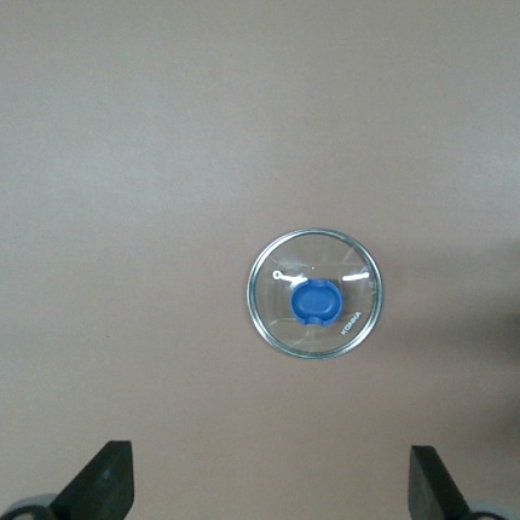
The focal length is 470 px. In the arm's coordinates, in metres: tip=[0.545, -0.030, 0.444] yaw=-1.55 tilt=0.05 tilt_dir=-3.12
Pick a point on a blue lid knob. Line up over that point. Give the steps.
Blue lid knob: at (317, 299)
Where the gripper would land: (292, 302)
Offset right in the image: about 0.029 m
Offset up in the image: about 0.004 m
Image right, in the arm's axes = (cos(yaw), sin(yaw)) = (cos(-1.55), sin(-1.55)) = (0.021, -1.000)
Image up, in the arm's axes = (-sin(yaw), cos(yaw)) = (1.000, 0.021)
Move = offset right * image right + offset up * image up = 0.029 * (0.021, -1.000) + 0.004 * (1.000, 0.021) = (0.005, -0.029) m
Goal = tip + move = (0.545, -0.030) + (0.005, -0.029) = (0.550, -0.059) m
Distance to move = sqrt(0.005^2 + (-0.029)^2) = 0.029 m
Already lined up (within 0.02 m)? 0.029 >= 0.02, so no
